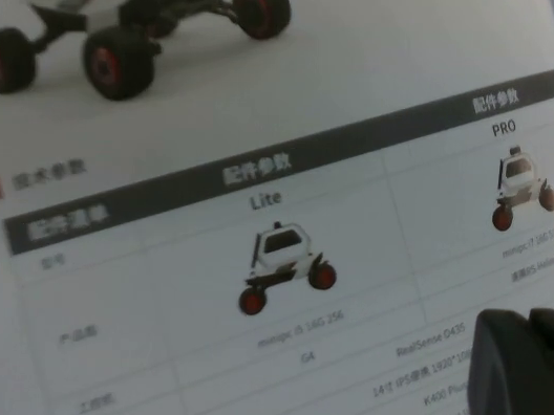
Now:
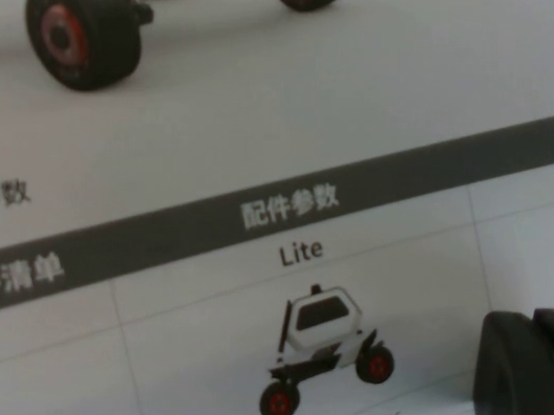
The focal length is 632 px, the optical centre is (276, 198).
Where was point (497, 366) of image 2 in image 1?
on the gripper
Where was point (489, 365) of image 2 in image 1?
on the gripper
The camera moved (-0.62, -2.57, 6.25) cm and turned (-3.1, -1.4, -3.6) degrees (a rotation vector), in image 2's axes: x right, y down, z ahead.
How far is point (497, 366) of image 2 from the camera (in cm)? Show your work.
Match in image 1: it moves with the camera, so can't triangulate
Depth by eye ≈ 10.0 cm
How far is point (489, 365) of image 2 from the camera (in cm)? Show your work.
Match in image 1: it moves with the camera, so can't triangulate
Depth by eye ≈ 10.6 cm
